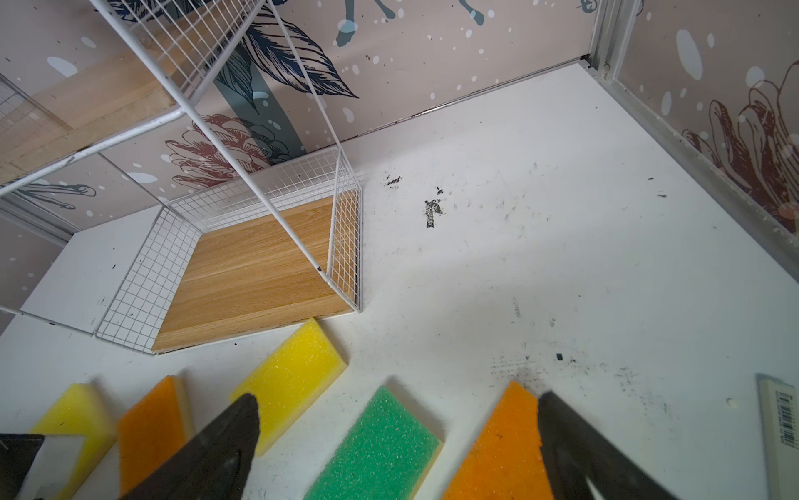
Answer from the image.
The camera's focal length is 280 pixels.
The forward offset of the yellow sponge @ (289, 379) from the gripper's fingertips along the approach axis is 142 mm.
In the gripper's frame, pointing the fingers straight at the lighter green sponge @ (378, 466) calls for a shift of 14 mm left and 168 mm down.
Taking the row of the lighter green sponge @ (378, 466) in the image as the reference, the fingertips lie above it.
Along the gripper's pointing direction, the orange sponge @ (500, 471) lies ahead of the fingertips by 55 mm.
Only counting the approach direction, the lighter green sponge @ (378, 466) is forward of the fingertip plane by 69 mm.
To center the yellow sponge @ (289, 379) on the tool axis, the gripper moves 110 mm left and 160 mm down.
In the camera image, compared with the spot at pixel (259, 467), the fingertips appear higher.
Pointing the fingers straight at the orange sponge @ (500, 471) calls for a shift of 79 mm right and 149 mm down.
